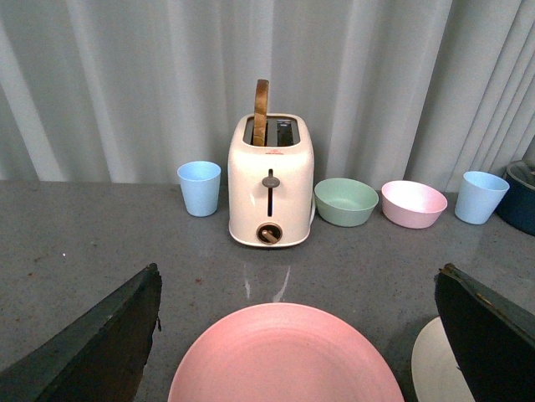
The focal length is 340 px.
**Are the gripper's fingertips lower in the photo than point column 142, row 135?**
yes

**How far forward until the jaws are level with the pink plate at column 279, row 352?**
17.9 centimetres

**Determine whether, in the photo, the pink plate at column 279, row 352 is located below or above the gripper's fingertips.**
below

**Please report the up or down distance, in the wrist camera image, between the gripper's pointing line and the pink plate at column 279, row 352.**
down: 27.9 centimetres

